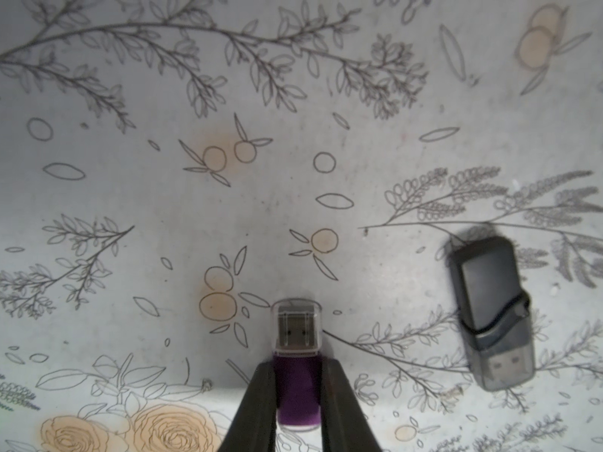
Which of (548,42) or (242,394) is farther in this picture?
(242,394)

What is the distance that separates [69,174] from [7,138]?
17mm

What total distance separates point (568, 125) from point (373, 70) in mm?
55

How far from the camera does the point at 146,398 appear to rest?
0.309ft

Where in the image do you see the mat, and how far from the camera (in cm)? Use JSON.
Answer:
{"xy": [163, 219], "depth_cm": 7.3}

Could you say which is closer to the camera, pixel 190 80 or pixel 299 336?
pixel 190 80

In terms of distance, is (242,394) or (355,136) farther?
(242,394)

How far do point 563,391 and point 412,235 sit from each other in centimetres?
9.2

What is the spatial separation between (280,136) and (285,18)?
2.5 centimetres

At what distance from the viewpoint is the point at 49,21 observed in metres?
0.06

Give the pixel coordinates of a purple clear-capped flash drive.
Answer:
(296,345)

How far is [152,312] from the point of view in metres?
0.08

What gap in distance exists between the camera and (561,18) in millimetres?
63

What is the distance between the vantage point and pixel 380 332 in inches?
3.51

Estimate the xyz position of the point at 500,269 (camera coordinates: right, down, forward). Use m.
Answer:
(0.059, 0.012, 0.079)

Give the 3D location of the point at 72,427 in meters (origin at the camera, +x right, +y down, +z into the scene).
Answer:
(-0.092, 0.075, 0.097)

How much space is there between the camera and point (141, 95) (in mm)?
63

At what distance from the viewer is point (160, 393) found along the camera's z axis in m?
0.09

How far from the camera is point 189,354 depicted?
8.9 cm
